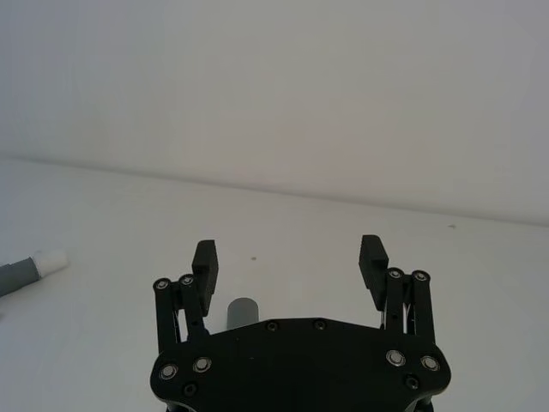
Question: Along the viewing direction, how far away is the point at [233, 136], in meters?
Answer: Approx. 0.503 meters.

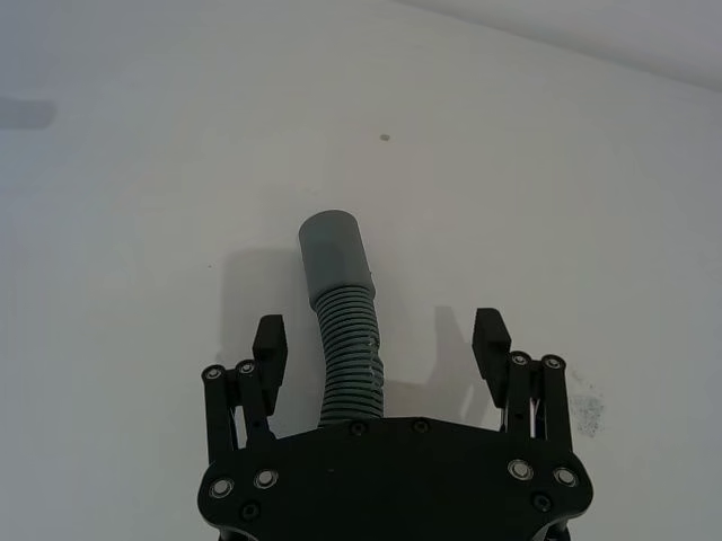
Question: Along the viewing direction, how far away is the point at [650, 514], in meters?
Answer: Approx. 0.147 meters.

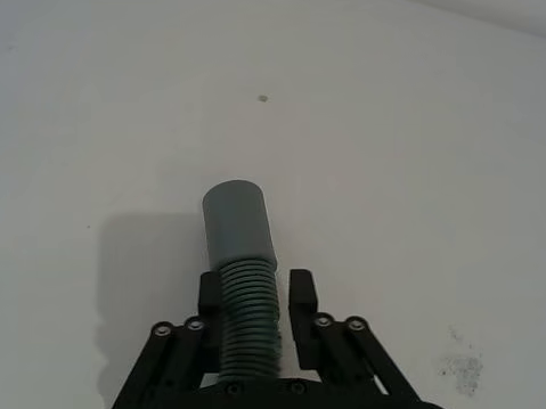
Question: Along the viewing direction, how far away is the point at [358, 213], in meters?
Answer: Approx. 0.220 meters.

